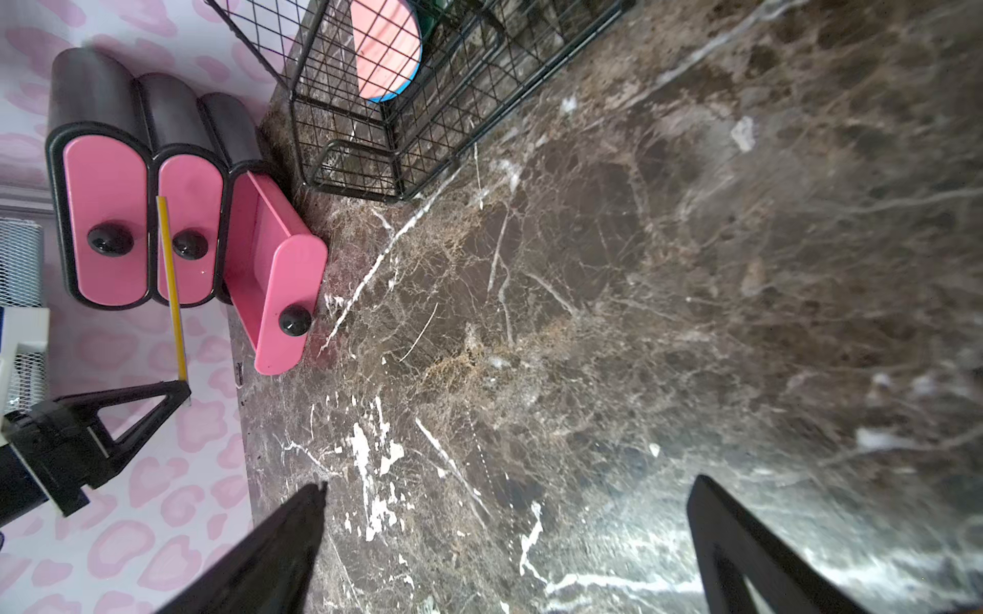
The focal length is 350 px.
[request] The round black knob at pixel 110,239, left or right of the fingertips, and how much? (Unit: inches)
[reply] Left by 14.4 in
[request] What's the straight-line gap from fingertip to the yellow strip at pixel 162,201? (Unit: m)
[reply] 0.444 m
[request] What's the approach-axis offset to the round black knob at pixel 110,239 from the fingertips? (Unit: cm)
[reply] 25.6 cm
